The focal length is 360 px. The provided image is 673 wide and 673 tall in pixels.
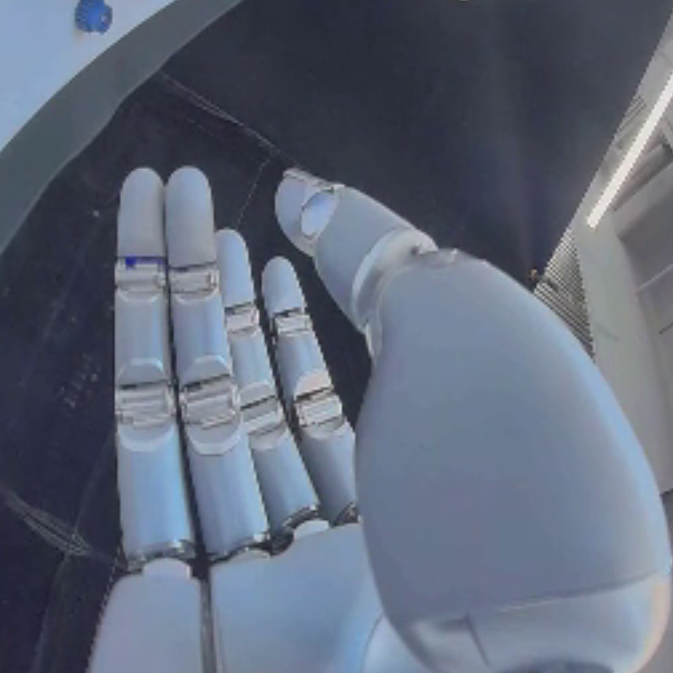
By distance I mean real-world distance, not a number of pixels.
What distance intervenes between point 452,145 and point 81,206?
99.5 centimetres

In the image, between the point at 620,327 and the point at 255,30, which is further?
the point at 620,327

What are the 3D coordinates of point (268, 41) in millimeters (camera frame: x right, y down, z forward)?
(-195, -599, 802)

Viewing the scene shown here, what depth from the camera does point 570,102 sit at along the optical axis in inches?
35.35

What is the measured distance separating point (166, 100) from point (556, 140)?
1179mm

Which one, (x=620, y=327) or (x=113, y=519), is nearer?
(x=113, y=519)

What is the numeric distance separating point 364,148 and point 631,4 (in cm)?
99.3

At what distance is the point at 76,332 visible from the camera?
24.82 inches

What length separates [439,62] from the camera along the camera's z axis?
2.803 feet

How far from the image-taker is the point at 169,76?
2.596 ft

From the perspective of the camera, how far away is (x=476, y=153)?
100.1 cm

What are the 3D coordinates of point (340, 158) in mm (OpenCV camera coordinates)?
(4, -410, 993)

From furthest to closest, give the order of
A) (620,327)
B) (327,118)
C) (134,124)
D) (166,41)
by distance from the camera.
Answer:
(620,327), (327,118), (134,124), (166,41)

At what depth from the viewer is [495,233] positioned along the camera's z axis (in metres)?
1.160

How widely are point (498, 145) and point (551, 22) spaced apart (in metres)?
0.360

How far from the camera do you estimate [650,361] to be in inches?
69.22

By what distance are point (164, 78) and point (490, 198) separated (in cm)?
102.5

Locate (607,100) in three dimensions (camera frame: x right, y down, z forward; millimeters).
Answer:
(904, -647, 883)

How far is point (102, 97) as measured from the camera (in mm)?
249

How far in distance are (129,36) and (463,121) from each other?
3.133ft

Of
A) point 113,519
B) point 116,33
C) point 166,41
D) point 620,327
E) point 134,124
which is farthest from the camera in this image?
point 620,327

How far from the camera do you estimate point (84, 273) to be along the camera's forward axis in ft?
2.160
